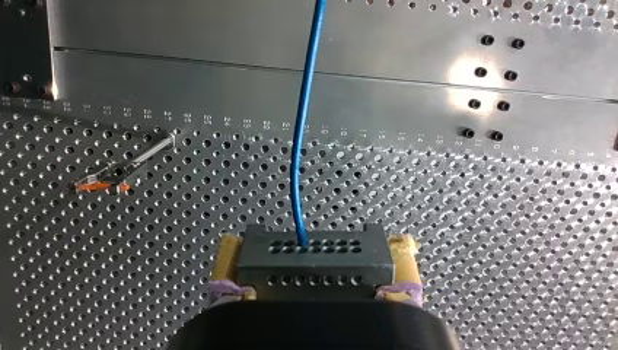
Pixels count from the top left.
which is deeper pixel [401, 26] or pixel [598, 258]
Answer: pixel [598, 258]
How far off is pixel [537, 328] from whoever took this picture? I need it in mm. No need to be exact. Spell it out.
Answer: five hundred thirty-three millimetres
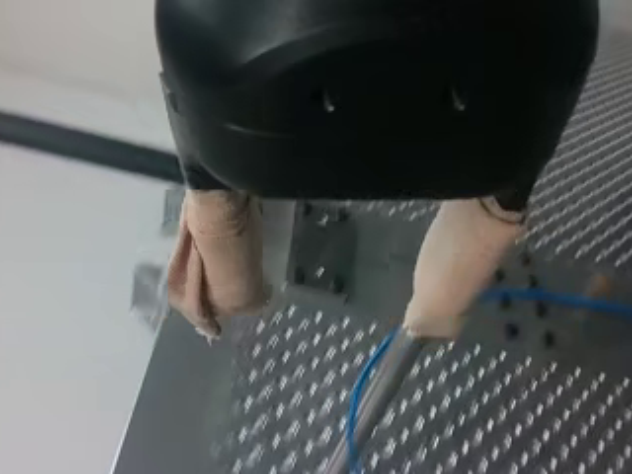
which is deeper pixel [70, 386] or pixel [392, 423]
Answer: pixel [70, 386]
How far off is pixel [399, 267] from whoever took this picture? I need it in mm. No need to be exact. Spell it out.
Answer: four hundred ninety millimetres
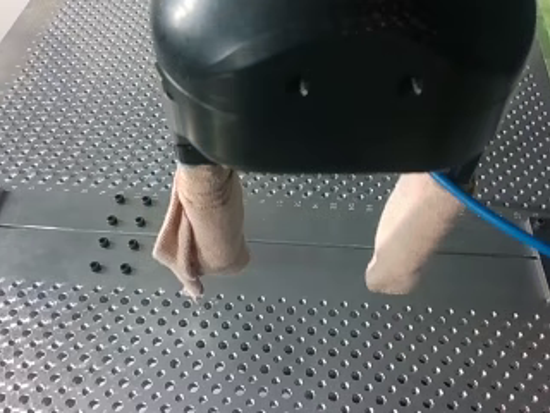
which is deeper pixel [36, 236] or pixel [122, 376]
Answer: pixel [36, 236]
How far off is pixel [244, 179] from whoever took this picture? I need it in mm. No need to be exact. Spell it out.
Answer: six hundred eleven millimetres
